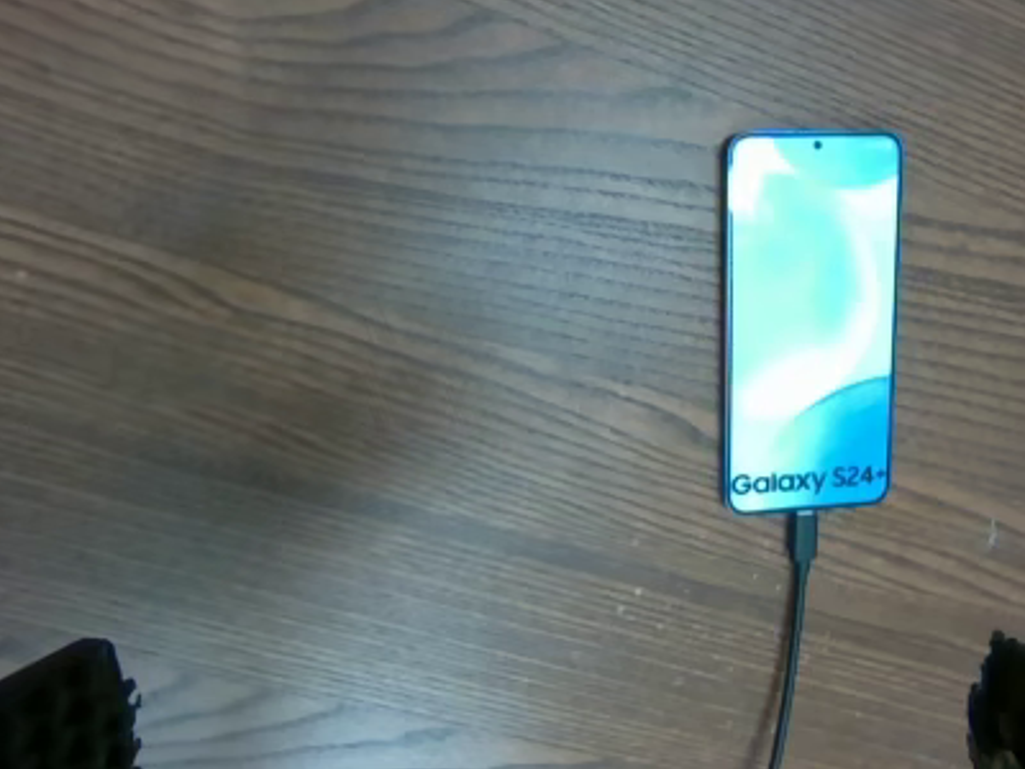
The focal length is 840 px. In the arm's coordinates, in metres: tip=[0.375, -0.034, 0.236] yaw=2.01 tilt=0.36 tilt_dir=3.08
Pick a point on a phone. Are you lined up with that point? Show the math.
Phone: pixel (816, 180)
Spot straight below the gripper: (418, 392)
Error right in the image: about 0.160 m
Error up in the image: about 0.086 m
Image right, in the arm's axes = (cos(yaw), sin(yaw)) = (cos(2.01), sin(2.01)) = (-0.425, 0.905)
Image up, in the arm's axes = (-sin(yaw), cos(yaw)) = (-0.905, -0.425)
Move = error right * image right + error up * image up = 0.160 * (-0.425, 0.905) + 0.086 * (-0.905, -0.425) = (-0.146, 0.108) m
Target = tip + move = (0.375, -0.034) + (-0.146, 0.108) = (0.229, 0.074) m
Distance to move = sqrt((-0.146)^2 + 0.108^2) = 0.182 m
Lined up (within 0.02 m)? 0.182 >= 0.02, so no
